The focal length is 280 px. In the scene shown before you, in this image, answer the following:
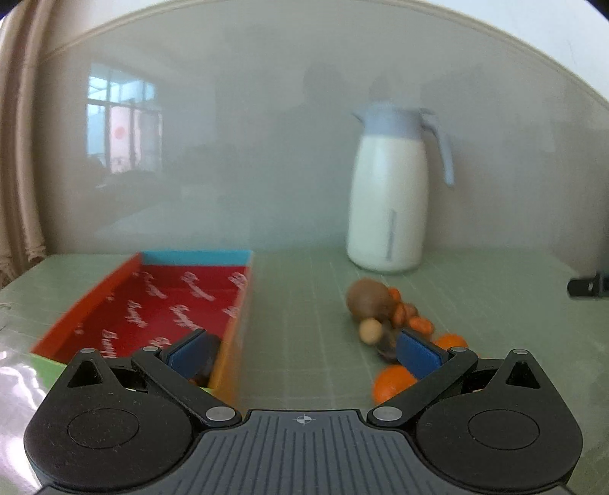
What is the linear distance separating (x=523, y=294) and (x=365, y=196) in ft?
1.00

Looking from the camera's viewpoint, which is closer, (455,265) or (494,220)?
(455,265)

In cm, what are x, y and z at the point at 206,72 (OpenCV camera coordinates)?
(-18.5, -35.9, 42.4)

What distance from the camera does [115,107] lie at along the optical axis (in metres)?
0.43

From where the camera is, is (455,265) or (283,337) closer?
(283,337)

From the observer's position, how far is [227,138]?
473 mm

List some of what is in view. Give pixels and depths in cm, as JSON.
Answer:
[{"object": "brown kiwi", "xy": [370, 304], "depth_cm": 28.8}, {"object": "red box", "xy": [151, 300], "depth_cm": 33.6}]

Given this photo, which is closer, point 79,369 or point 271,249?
point 79,369

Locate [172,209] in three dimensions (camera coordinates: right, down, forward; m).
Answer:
(-0.260, -0.105, 0.514)

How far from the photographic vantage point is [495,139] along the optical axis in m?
0.47

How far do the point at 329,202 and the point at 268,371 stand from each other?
36.0cm

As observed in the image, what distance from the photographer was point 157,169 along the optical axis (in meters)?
0.48

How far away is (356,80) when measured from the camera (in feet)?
1.44

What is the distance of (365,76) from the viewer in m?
0.44

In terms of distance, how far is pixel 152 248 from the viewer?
538 mm

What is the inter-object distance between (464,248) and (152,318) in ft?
1.96

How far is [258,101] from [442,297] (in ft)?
1.47

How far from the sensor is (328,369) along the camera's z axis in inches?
9.52
